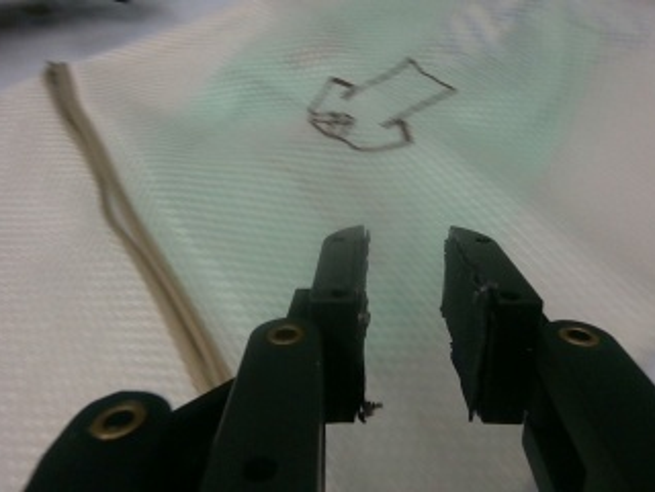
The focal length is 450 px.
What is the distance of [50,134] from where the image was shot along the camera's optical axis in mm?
233

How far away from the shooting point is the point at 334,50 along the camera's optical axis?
9.49 inches

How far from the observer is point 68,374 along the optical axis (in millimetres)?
163

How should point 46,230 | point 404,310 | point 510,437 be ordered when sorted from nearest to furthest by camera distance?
point 510,437 → point 404,310 → point 46,230

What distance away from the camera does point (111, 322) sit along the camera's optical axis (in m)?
0.171

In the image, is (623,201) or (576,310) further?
(623,201)

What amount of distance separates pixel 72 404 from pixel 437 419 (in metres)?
0.122

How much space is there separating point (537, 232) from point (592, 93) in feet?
0.328

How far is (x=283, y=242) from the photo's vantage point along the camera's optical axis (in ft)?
0.580

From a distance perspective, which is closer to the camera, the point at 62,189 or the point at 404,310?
the point at 404,310

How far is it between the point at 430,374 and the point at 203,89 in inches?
7.40

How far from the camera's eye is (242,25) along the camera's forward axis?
0.277 metres

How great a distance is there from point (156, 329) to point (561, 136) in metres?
0.191

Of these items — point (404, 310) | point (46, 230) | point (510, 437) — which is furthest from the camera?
point (46, 230)

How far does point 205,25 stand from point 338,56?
0.103 m

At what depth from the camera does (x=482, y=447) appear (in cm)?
13.0

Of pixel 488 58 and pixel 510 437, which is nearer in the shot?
pixel 510 437

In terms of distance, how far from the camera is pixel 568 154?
191 mm

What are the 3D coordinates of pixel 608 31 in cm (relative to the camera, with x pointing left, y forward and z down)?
(-15.5, 23.2, -11.8)

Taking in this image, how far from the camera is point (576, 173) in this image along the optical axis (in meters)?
0.184

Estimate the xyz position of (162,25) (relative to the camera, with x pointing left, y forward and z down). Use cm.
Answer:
(10.6, 29.6, -14.3)

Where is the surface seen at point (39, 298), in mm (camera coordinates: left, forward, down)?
(112, 182, 21)

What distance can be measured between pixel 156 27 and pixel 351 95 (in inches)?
6.22
